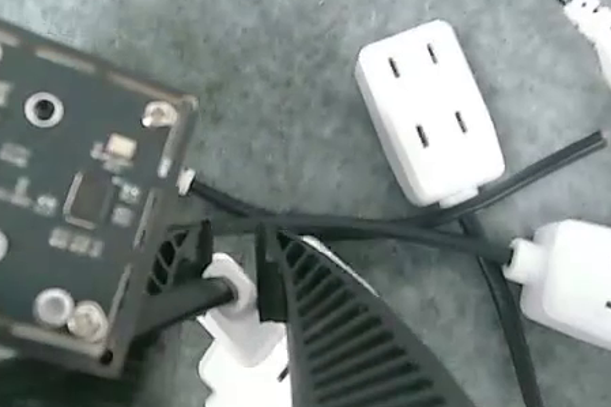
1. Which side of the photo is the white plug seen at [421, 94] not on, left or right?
left
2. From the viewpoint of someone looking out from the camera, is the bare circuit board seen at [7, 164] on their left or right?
left
